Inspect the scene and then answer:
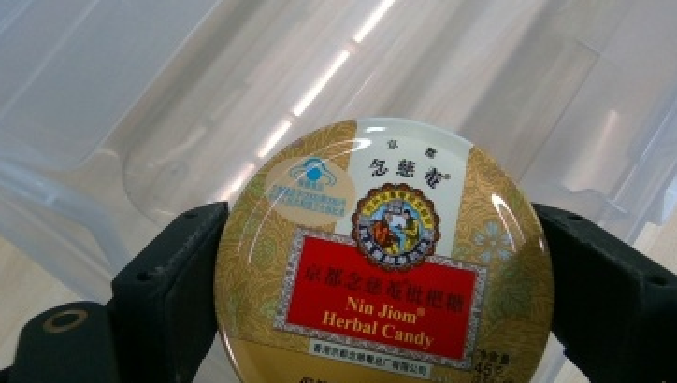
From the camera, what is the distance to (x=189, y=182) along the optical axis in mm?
210

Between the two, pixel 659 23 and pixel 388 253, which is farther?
pixel 659 23

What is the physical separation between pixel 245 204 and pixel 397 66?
0.554ft

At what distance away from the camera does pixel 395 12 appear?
0.23 metres

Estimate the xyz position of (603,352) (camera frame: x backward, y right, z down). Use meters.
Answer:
(-0.071, 0.047, 0.029)

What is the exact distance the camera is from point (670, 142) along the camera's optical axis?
0.711ft

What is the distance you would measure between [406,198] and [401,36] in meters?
0.17

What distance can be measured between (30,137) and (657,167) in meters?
0.33

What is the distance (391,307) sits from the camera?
75 millimetres

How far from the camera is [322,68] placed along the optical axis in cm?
22.3

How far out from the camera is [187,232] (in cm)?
8.1

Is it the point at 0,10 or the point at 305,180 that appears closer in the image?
the point at 305,180

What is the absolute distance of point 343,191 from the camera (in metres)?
0.08

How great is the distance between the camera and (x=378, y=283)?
2.97 inches

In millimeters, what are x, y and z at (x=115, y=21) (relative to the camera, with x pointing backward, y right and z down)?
(-227, -124, -94)

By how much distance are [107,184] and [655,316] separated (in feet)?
0.74

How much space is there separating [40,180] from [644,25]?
0.34 meters

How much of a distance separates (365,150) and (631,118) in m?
0.21

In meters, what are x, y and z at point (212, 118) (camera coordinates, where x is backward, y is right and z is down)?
(-0.216, -0.067, -0.039)

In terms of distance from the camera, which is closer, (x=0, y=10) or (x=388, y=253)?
(x=388, y=253)

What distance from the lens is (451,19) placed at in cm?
22.9
